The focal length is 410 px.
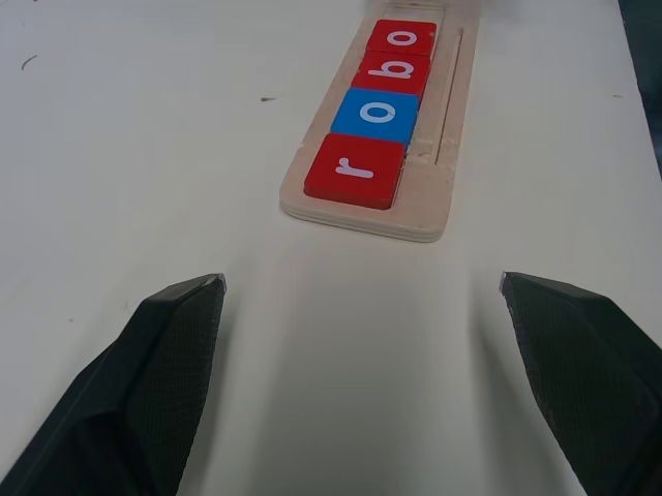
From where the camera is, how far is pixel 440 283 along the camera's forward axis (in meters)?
0.125

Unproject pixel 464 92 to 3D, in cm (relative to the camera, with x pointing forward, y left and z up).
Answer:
(17.2, -5.7, 6.6)

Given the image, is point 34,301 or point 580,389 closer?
point 580,389

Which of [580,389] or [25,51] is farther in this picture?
[25,51]

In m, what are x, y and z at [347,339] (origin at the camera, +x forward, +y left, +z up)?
(0.116, -0.005, -0.026)

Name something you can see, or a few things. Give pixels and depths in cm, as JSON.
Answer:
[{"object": "tray", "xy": [445, 155], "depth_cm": 14.7}]

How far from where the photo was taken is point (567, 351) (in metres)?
0.076

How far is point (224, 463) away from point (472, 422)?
0.062 m

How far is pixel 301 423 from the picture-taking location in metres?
0.103

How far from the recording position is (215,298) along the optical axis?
0.100 m

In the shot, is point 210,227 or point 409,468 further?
point 210,227

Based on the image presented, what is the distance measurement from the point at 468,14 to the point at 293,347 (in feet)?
0.652

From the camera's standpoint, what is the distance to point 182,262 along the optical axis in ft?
0.438

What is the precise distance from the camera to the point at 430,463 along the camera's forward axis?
0.097m

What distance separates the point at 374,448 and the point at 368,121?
111mm

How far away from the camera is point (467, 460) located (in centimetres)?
9.7

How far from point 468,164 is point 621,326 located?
0.096 meters

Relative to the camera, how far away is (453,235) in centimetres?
13.5
